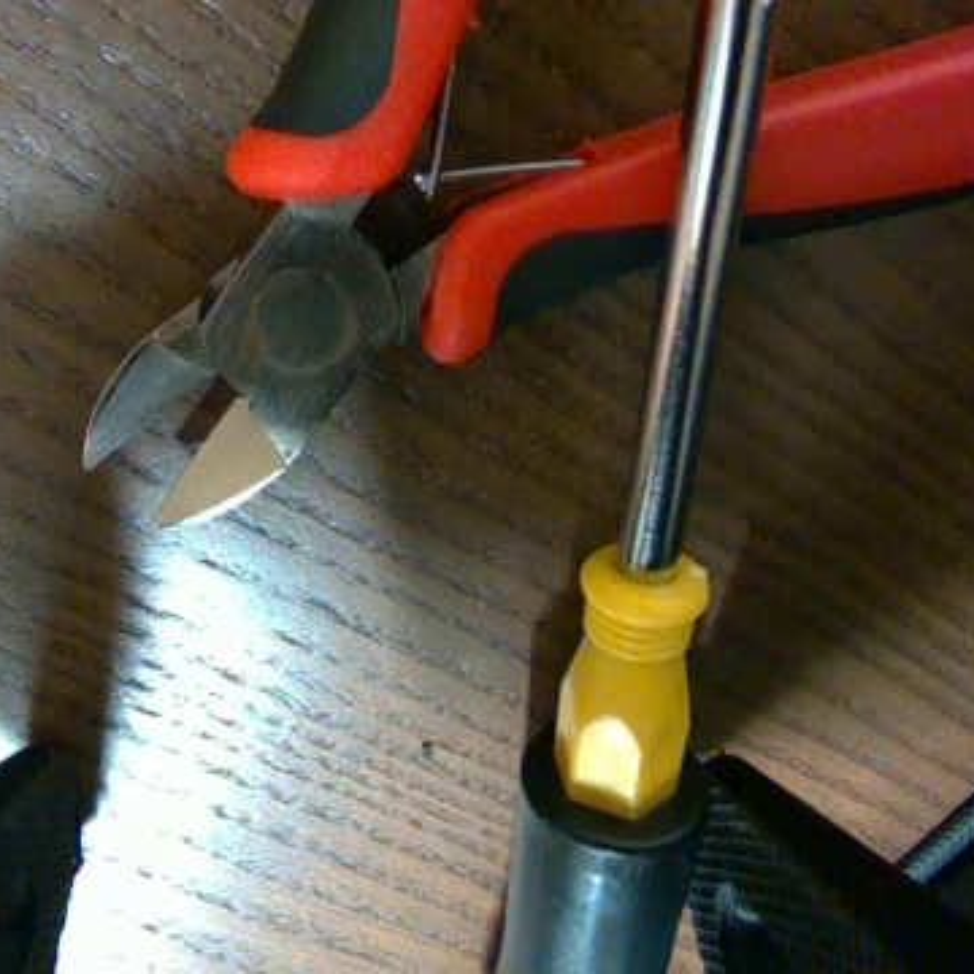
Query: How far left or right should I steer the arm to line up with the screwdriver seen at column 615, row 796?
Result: right by 2 centimeters
